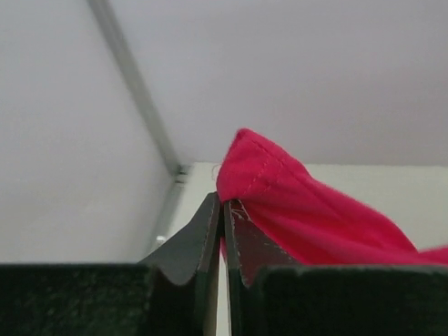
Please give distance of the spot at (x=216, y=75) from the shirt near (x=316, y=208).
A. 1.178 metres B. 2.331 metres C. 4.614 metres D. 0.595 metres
D
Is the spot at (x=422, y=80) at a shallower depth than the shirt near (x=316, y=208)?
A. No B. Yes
A
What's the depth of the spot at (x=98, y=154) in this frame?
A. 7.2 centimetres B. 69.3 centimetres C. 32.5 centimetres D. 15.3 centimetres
B
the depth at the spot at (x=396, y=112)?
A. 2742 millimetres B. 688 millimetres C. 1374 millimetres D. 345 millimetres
B
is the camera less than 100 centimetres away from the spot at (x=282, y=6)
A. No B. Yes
B
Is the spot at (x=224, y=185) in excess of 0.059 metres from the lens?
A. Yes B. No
A
